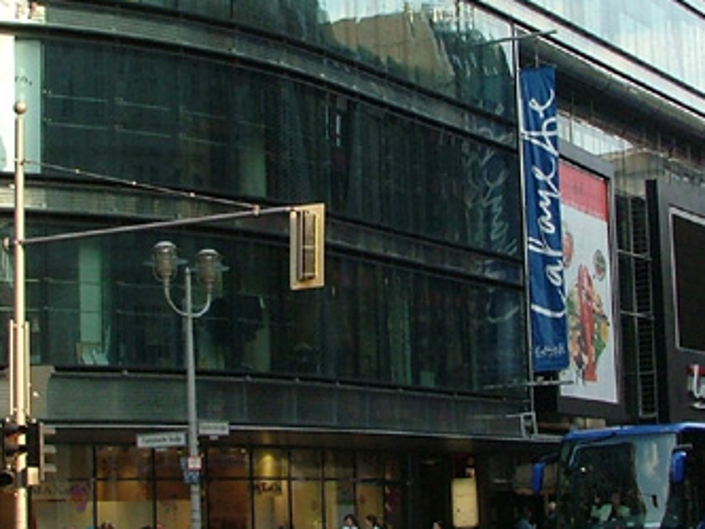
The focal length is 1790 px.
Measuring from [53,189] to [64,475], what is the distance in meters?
6.41

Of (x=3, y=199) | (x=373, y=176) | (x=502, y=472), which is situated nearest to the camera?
(x=3, y=199)

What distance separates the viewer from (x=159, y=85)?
39431 millimetres

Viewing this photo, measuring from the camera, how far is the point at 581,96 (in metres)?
59.5

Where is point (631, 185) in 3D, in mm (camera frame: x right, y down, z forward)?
(9702, -2752, 61765)

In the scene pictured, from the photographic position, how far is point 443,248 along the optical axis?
48433mm

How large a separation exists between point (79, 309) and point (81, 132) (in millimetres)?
3821

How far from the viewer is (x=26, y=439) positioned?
27437mm

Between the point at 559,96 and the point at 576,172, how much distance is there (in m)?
3.66

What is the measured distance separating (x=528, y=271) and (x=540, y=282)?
20.3 inches

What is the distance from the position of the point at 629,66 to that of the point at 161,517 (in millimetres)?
29023

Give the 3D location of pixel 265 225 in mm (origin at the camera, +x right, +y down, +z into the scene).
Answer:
(-1985, -904, 41186)

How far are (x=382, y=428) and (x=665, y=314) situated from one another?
19566 millimetres

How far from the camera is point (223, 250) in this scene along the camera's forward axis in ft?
132

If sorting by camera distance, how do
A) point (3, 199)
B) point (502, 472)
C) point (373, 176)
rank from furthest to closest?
point (502, 472), point (373, 176), point (3, 199)

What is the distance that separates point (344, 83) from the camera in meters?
44.5

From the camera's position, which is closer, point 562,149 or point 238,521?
point 238,521

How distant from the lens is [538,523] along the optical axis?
2145 inches

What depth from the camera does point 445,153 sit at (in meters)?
49.3

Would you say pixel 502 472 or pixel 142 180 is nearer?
pixel 142 180

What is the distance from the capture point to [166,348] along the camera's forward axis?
38883 mm

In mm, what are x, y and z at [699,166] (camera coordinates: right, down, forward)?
(13687, -3874, 69998)

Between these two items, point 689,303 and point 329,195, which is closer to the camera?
point 329,195
